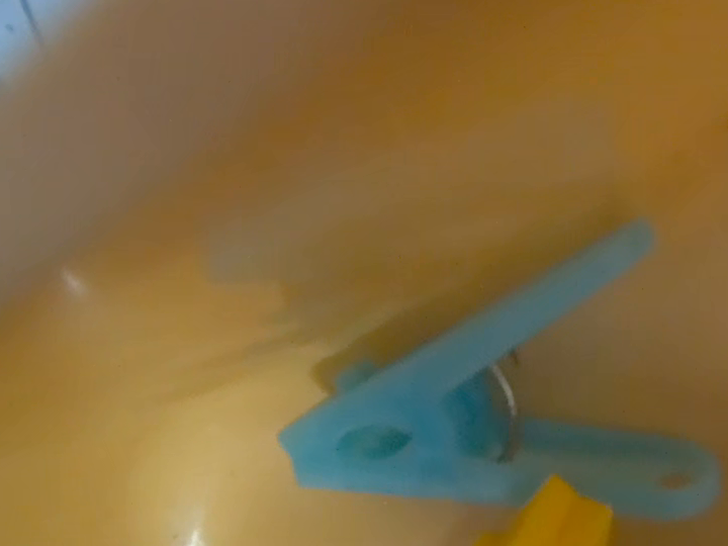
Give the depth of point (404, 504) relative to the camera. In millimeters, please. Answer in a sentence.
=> Point (404, 504) appears at a camera distance of 100 mm.
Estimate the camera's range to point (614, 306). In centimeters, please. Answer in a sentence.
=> Relative to the camera, point (614, 306) sits at a depth of 7.8 cm.
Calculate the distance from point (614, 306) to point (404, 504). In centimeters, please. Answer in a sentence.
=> Point (614, 306) and point (404, 504) are 4.3 cm apart.
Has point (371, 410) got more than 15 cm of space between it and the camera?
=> No
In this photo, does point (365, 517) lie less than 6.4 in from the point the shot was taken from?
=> Yes
